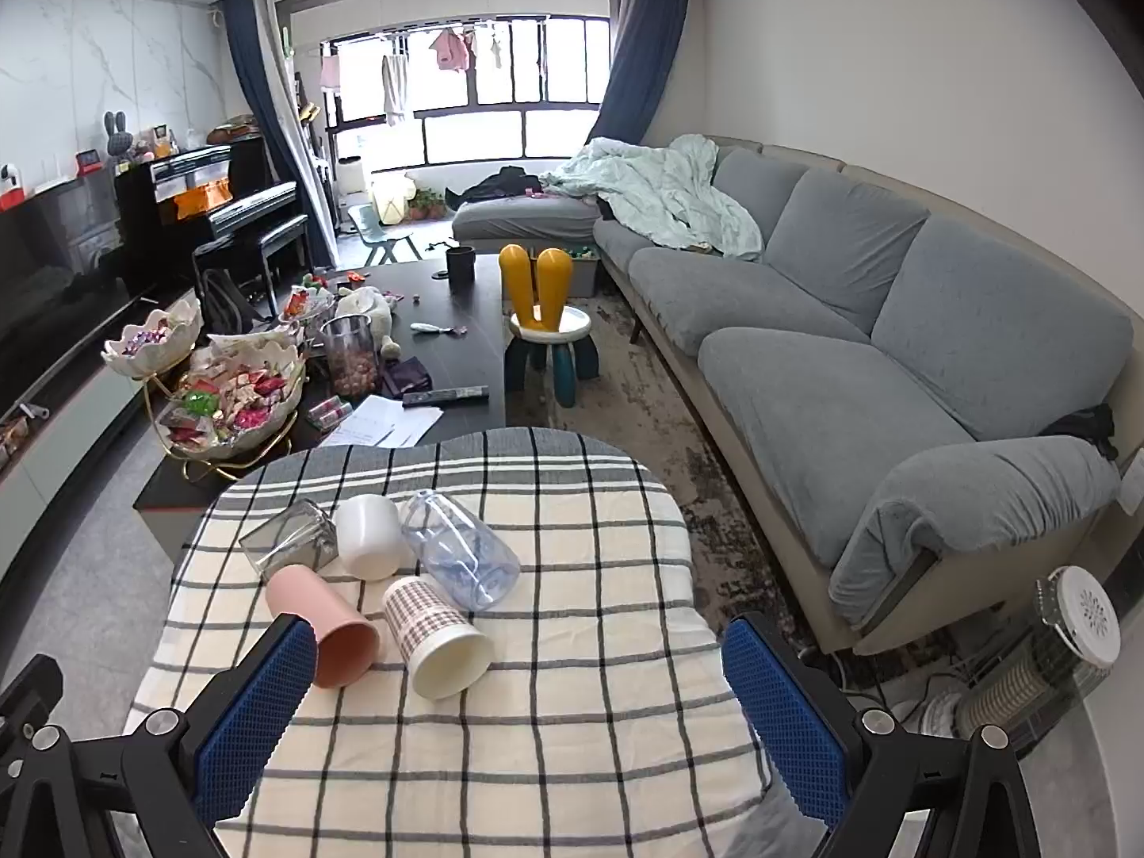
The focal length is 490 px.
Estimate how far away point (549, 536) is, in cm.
51.7
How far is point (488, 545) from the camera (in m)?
0.435
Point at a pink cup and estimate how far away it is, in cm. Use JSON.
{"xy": [327, 631], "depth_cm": 35.0}
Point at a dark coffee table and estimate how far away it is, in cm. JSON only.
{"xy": [465, 312], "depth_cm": 123.2}
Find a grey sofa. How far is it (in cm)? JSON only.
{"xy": [870, 344], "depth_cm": 115.3}
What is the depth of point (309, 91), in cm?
296.4
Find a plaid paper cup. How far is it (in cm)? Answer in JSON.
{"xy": [434, 635], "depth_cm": 35.6}
